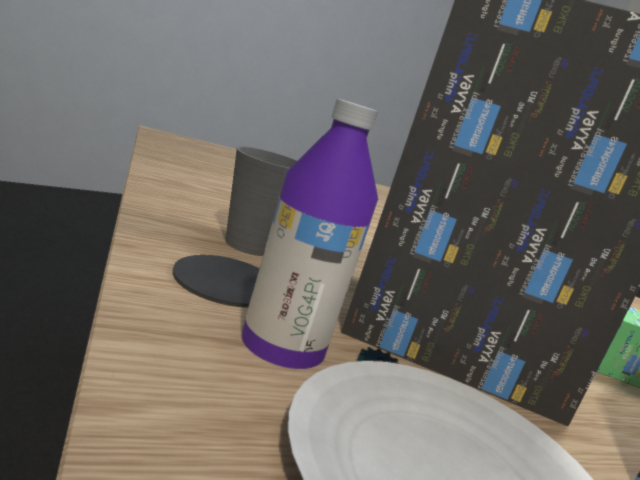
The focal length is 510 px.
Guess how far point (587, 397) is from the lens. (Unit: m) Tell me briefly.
I'd estimate 0.475 m.
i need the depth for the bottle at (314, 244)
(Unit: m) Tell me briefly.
Looks like 0.343 m.
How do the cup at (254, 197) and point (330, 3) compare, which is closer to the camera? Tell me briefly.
That's the cup at (254, 197).
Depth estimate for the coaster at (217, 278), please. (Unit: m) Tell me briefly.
0.472 m.
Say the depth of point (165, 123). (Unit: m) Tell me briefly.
The camera is 2.614 m from point (165, 123).
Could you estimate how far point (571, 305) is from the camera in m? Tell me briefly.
0.392 m, roughly.
